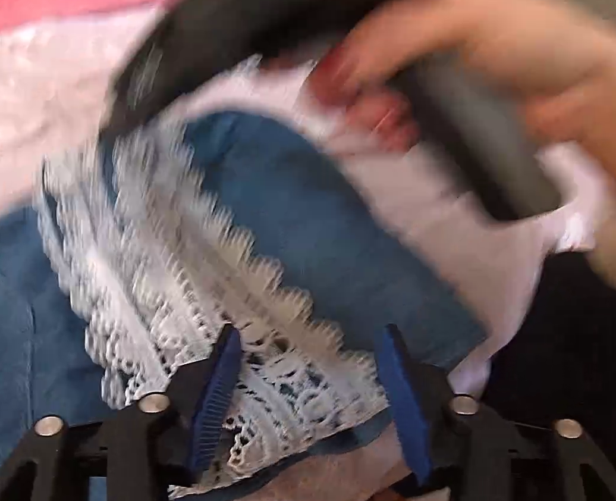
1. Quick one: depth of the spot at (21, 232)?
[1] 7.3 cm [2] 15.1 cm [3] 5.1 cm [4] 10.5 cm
[2]
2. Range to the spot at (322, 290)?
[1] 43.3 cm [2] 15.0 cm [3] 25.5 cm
[2]
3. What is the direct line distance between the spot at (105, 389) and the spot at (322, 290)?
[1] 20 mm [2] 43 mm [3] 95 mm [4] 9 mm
[3]
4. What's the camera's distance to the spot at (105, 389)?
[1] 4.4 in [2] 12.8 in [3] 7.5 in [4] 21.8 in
[1]
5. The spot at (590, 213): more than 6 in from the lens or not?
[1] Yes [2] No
[1]
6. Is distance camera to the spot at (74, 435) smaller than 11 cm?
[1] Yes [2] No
[1]
